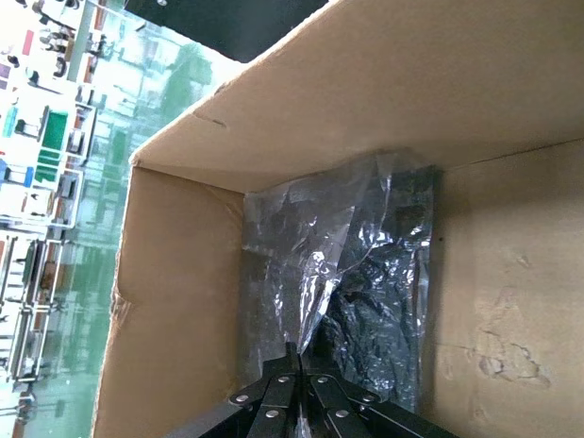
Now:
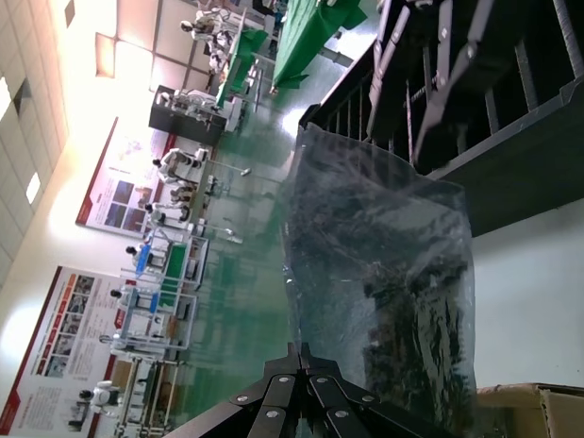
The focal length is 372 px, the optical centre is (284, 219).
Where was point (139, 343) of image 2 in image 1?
[13, 220]
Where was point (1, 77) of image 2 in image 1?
out of view
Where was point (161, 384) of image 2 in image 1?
[44, 263]
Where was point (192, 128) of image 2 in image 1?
out of view
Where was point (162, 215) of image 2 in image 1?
[34, 74]
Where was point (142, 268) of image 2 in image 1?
[10, 135]
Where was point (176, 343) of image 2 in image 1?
[61, 221]
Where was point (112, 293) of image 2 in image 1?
out of view
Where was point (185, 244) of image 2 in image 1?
[66, 112]
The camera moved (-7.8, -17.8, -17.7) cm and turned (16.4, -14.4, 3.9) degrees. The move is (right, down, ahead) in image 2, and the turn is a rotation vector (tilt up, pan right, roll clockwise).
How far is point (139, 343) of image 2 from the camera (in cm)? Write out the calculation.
Same point in image 1: (13, 220)
Lens distortion: small
Corrected for the turn = (13, 220) rotated by (-16.4, 14.4, -3.9) degrees = (132, 337)
Shift in x = 132 − 139 = -7 px, too small to triangulate
Depth by eye ≈ 621.5 cm
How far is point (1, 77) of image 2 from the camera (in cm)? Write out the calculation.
Same point in image 1: out of view, so can't triangulate
Depth by eye ≈ 506.0 cm
